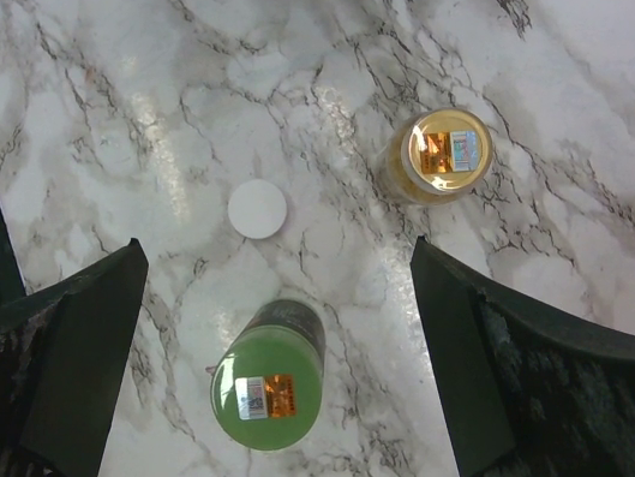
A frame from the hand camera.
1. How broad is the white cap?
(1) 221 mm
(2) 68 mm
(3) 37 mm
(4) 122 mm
3
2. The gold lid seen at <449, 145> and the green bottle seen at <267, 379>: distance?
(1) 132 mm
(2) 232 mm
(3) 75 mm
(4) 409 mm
1
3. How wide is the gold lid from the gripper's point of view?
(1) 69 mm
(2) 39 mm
2
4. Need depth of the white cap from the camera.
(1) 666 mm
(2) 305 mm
2
